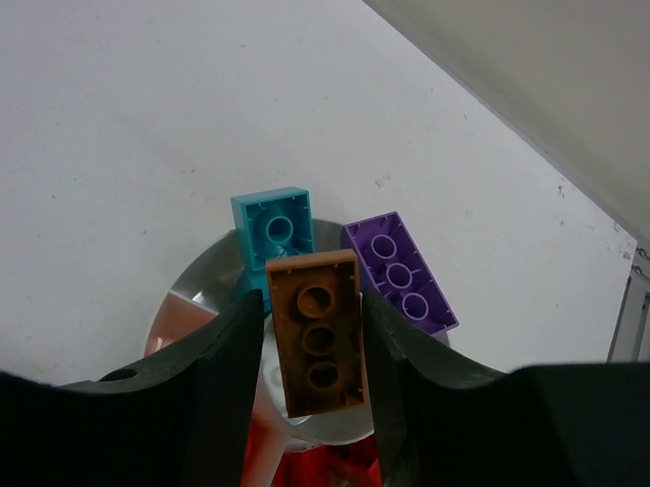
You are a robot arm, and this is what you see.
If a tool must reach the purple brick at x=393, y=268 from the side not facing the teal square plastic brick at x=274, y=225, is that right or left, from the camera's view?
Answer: right
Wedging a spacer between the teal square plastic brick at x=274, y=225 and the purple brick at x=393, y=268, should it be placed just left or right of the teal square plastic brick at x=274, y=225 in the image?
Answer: right
